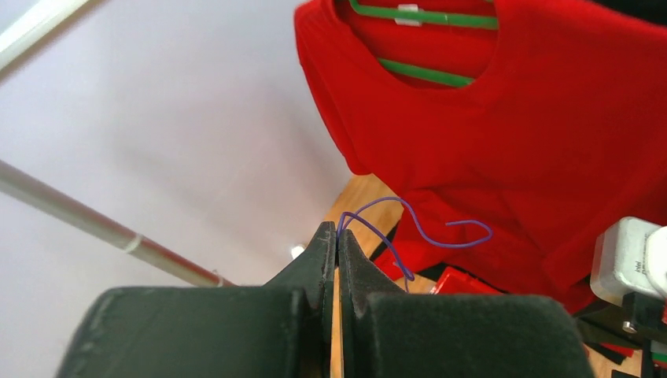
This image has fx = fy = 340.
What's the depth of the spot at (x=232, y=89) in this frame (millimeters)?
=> It's about 525mm away.
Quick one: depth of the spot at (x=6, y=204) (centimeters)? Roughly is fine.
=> Maybe 37cm.
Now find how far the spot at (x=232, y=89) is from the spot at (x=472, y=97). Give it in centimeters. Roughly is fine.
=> About 37cm.
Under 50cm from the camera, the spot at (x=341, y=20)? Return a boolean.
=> true
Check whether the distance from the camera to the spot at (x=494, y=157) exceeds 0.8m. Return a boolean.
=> false
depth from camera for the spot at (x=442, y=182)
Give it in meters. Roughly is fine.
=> About 0.54m from the camera.
